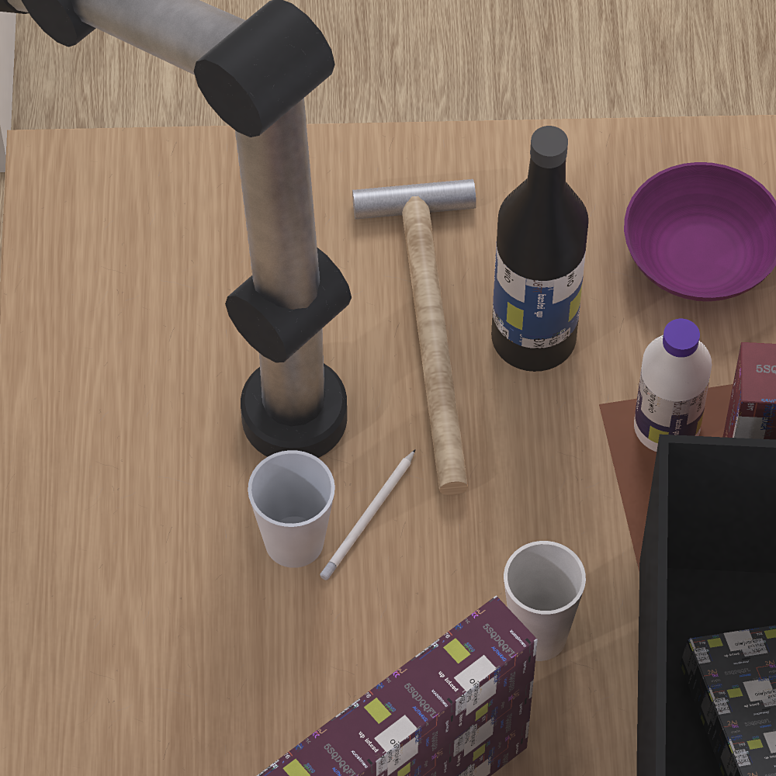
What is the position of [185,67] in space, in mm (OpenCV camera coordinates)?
(-152, -242, 2323)

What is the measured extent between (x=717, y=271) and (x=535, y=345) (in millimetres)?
201

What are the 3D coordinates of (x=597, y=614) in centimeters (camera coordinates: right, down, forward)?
(17.6, 19.1, 259.9)

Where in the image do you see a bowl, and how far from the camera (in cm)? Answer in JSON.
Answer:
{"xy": [702, 231], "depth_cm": 278.8}

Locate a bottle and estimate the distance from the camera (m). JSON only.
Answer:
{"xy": [539, 261], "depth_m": 2.563}

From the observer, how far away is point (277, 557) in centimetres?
260.9

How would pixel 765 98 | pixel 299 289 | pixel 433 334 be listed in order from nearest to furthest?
pixel 299 289 → pixel 433 334 → pixel 765 98

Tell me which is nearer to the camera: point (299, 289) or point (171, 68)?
point (299, 289)

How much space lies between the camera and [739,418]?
8.253 feet

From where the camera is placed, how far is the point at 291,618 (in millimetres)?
2597

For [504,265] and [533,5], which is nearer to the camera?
[504,265]

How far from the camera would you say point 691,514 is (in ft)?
8.307

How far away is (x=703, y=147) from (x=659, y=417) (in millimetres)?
332

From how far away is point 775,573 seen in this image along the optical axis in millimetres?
2614

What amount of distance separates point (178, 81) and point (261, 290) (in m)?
1.412

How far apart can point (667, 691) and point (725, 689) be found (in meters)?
0.079

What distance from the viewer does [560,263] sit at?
8.433 feet

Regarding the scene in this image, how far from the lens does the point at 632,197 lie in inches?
108.70

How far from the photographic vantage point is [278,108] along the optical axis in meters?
2.238
